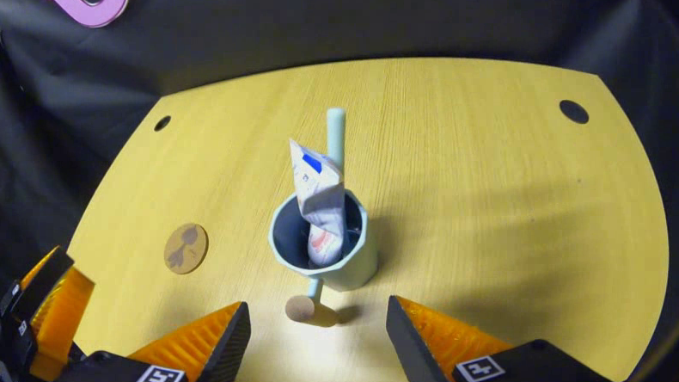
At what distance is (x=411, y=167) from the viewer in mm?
341

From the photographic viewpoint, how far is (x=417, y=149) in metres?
0.355

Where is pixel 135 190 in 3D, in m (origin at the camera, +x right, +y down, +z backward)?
(-0.420, 0.000, -0.456)

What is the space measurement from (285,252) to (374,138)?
23.8 cm

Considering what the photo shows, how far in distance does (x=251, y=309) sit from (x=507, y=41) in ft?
2.128

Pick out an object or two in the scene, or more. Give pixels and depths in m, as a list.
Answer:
- wooden desktop [495,216]: 0.276 m
- pale cup [356,269]: 0.218 m

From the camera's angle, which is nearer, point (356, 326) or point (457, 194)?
point (356, 326)

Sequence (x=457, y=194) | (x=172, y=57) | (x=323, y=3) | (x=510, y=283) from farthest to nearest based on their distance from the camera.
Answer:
(x=172, y=57) > (x=323, y=3) > (x=457, y=194) > (x=510, y=283)

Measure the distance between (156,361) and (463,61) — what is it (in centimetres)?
60.8

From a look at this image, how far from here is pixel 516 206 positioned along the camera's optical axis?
0.900 feet

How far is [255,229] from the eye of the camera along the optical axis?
0.344m

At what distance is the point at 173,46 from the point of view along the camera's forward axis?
0.456 m

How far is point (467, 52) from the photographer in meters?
0.430

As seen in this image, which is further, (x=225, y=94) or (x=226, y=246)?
(x=225, y=94)

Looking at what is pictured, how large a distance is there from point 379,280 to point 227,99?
0.533 meters

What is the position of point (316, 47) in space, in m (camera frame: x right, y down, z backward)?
(-0.040, -0.326, -0.485)

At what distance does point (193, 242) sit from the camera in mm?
349

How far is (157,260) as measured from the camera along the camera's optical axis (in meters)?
0.347
